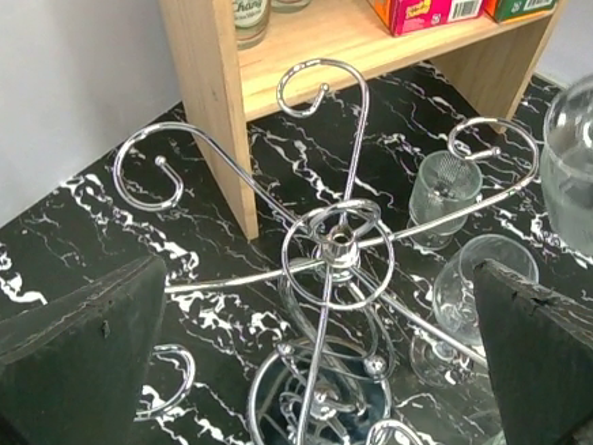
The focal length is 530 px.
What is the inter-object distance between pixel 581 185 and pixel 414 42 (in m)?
0.320

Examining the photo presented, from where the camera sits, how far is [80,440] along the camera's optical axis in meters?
0.102

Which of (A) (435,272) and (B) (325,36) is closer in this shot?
(B) (325,36)

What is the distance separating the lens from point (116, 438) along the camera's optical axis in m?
0.119

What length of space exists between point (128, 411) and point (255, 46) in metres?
0.445

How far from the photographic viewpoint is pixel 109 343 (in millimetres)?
114

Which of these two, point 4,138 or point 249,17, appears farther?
point 4,138

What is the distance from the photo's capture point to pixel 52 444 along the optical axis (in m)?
0.091

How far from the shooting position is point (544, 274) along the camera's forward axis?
0.620 metres

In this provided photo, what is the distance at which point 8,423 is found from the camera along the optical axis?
0.078 meters

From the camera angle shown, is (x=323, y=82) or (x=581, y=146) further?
(x=323, y=82)

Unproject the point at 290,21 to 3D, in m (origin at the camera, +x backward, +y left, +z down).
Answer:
(-0.537, 0.006, -0.207)

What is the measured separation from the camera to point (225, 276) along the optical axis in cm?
62.2

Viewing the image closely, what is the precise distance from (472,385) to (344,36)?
0.385 meters

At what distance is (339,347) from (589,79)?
0.398 metres

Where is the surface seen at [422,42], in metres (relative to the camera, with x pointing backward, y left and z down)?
(-0.520, -0.126, -0.180)

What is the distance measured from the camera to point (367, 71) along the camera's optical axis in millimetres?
504

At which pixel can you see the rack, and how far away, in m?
[335, 246], 0.254 m
